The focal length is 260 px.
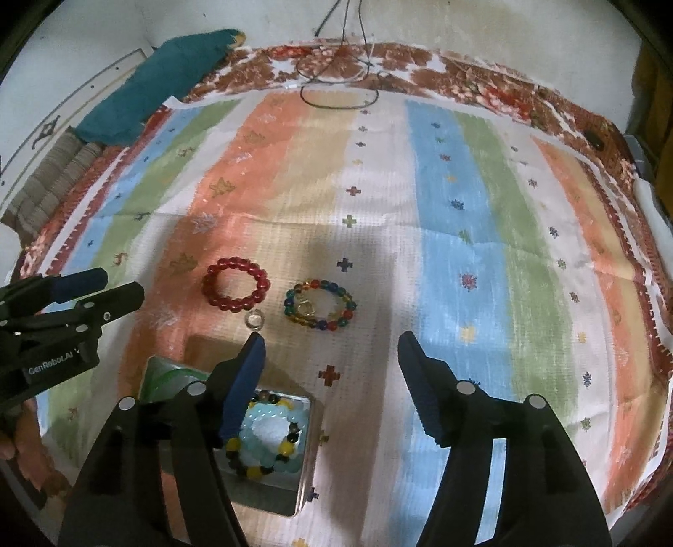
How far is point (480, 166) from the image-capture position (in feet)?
1.181

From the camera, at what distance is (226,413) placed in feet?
0.226

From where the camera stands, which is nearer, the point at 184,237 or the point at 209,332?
the point at 209,332

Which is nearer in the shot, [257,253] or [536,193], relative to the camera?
[257,253]

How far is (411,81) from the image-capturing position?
0.520 m

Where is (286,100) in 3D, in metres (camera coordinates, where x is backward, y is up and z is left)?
(-0.465, 0.384, 0.108)

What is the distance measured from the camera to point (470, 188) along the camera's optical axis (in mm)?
330

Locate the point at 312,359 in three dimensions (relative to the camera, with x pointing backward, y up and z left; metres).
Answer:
(-0.229, -0.077, 0.021)

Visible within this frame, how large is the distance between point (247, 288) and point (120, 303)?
0.153 m

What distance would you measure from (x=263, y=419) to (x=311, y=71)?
761 mm

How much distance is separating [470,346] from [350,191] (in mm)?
236

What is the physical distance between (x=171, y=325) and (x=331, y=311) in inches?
6.86

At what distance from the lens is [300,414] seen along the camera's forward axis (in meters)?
0.195

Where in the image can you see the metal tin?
(305, 476)

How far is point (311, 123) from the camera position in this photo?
1.355 feet

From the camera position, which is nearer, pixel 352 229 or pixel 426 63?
pixel 352 229

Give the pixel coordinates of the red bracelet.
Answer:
[234,283]

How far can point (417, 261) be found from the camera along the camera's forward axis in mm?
269

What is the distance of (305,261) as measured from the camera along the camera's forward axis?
0.909ft
